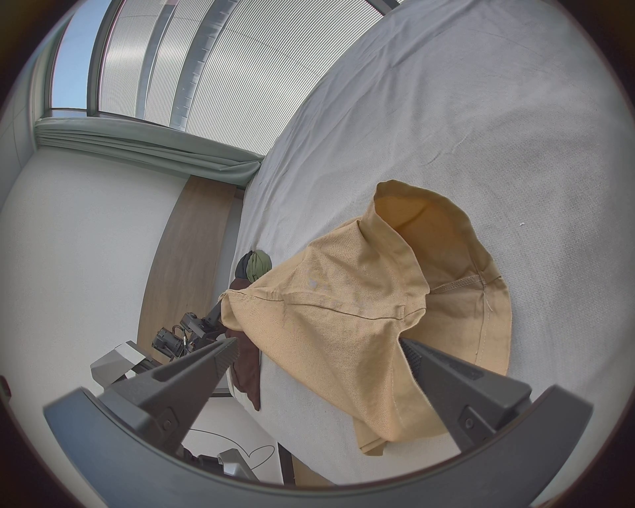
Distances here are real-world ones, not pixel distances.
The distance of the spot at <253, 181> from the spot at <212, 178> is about 32 centimeters.
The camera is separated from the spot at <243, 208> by 114 centimeters.
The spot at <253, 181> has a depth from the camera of 113 centimeters.
